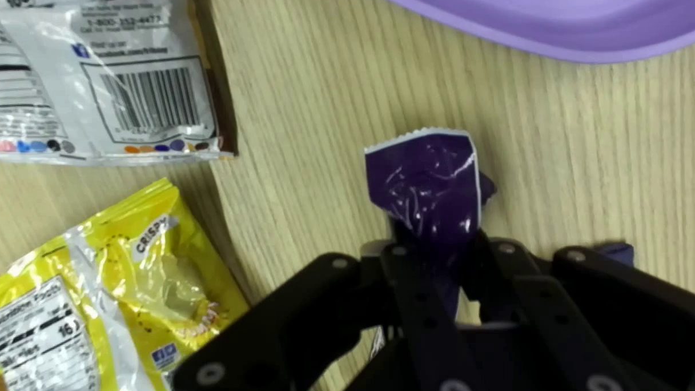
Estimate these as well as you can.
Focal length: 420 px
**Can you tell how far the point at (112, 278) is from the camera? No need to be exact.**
19 centimetres.

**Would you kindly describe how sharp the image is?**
The image is somewhat soft and slightly blurry, though larger shapes are clear.

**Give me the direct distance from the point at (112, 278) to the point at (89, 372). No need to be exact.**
4 centimetres.

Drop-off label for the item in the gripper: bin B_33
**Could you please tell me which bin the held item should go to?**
Bin B_33

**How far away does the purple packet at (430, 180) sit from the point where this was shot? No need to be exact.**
14 centimetres.

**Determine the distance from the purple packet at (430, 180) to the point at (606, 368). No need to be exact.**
8 centimetres.

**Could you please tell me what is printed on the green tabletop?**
The tabletop is light wood-coloured, not green.

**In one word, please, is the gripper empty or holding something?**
Holding

